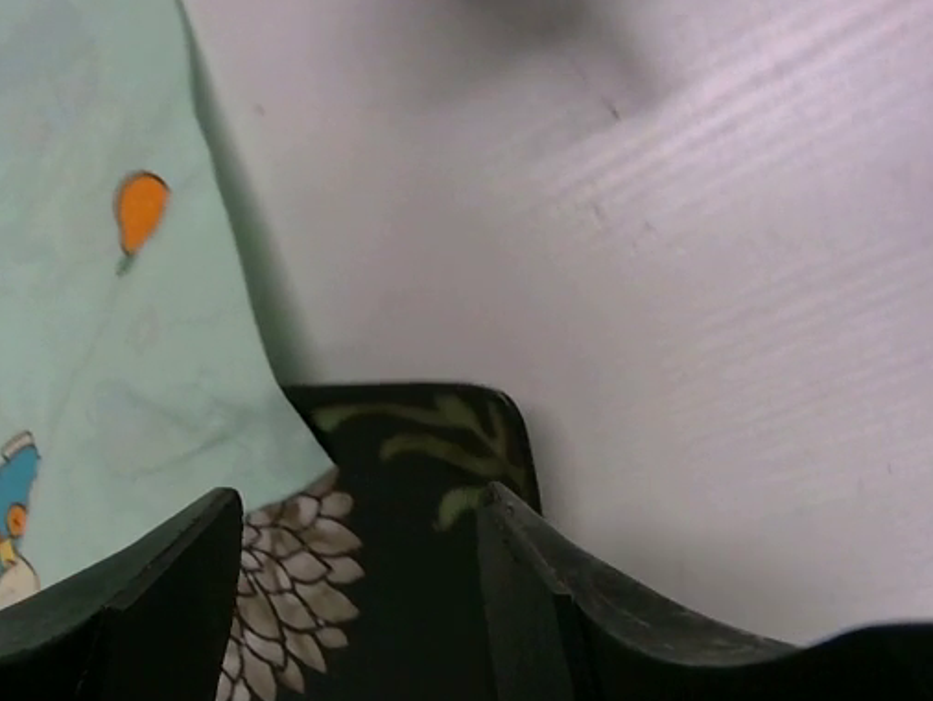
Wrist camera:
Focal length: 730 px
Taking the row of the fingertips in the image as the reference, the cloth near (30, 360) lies above it.
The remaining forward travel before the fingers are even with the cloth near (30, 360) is 14.0 centimetres.
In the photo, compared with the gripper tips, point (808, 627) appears lower.
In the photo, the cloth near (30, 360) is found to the left of the gripper.
